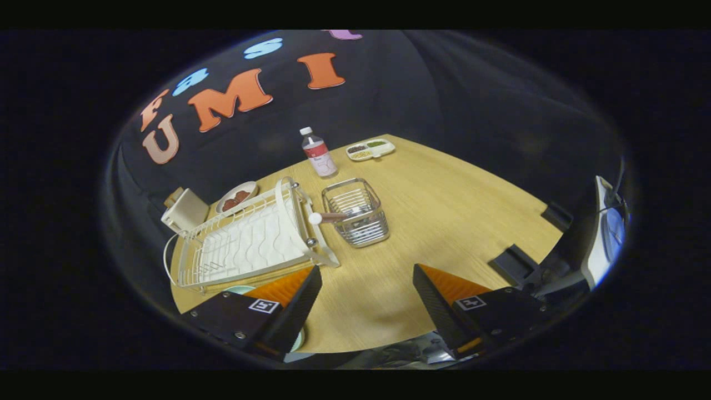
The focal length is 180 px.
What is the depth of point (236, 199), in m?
0.534
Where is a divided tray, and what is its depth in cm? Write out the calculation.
Position in the image: (370, 149)
Edge pixels: (346, 155), (393, 144)
Size in pixels = √((393 - 346)² + (155 - 144)²) = 48 px
True size ≈ 16.5 cm
Distance = focal length · true size / size in pixels = 180 · 16.5 / 48 = 61.9 cm
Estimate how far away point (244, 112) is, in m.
0.512
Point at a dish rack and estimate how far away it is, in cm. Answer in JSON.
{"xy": [250, 241], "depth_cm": 34.1}
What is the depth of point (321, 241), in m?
0.296
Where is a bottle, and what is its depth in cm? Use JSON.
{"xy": [319, 153], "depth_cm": 46.2}
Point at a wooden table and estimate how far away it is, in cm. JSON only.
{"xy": [444, 221], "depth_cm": 28.9}
